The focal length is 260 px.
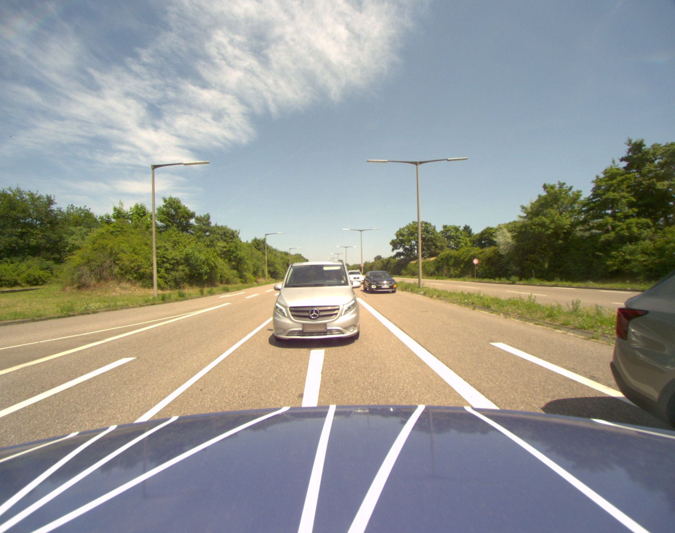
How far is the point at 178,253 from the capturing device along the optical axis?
82.3ft

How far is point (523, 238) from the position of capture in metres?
24.6

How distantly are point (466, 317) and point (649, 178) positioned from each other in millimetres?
21844

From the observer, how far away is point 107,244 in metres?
20.8

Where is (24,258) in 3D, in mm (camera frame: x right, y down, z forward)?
(-42236, -1070, 34685)

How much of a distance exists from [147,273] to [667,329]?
26.2 m

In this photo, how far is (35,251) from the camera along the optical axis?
36326 mm

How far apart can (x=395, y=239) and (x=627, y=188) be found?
43205 mm

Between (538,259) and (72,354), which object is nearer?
(72,354)

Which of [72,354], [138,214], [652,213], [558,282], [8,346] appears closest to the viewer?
[72,354]

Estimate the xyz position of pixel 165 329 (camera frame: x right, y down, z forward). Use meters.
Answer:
(-5.55, 2.05, 8.30)

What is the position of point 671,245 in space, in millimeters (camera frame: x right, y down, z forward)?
(20558, -1254, 16577)

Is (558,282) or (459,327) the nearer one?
(459,327)

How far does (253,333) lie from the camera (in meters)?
7.42

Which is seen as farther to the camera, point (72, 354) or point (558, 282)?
point (558, 282)

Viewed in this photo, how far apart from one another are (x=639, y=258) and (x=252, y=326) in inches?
982

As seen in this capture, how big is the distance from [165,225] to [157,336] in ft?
92.7

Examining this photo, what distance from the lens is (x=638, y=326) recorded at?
217 cm

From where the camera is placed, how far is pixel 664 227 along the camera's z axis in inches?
808

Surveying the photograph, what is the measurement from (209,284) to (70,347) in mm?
23060

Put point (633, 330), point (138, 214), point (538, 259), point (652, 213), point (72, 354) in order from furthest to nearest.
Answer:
point (138, 214)
point (538, 259)
point (652, 213)
point (72, 354)
point (633, 330)

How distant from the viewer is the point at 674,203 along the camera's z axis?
18.2 metres

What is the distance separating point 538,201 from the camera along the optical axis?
23932mm
